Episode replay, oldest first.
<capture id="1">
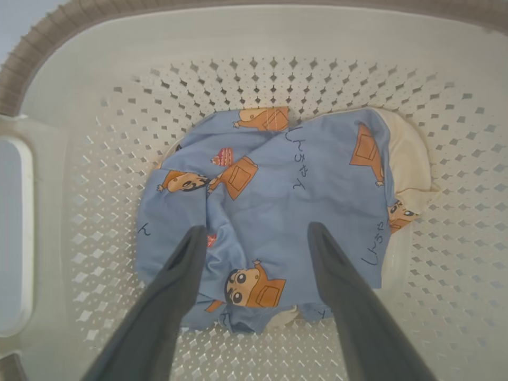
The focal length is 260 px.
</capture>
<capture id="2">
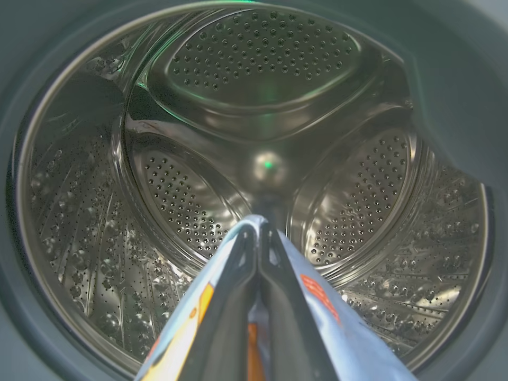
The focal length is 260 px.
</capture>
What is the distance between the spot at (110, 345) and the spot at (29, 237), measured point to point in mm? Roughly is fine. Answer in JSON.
{"answer_mm": 125}
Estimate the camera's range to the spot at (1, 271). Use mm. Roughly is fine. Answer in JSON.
{"answer_mm": 168}
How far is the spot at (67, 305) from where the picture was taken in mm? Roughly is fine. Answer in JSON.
{"answer_mm": 225}
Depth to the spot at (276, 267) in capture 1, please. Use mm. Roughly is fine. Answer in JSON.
{"answer_mm": 221}
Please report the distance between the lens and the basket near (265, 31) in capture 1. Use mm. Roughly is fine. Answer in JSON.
{"answer_mm": 130}
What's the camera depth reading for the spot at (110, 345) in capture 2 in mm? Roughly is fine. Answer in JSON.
{"answer_mm": 246}
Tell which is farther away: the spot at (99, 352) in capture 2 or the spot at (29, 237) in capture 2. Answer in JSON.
{"answer": "spot at (99, 352) in capture 2"}
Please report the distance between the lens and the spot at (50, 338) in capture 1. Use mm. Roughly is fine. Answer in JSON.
{"answer_mm": 144}
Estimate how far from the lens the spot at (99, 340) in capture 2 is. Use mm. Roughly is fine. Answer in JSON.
{"answer_mm": 241}
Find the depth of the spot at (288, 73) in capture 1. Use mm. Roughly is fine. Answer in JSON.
{"answer_mm": 167}
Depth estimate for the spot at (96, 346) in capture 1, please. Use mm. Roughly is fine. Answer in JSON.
{"answer_mm": 173}
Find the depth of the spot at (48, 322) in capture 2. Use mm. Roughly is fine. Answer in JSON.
{"answer_mm": 202}
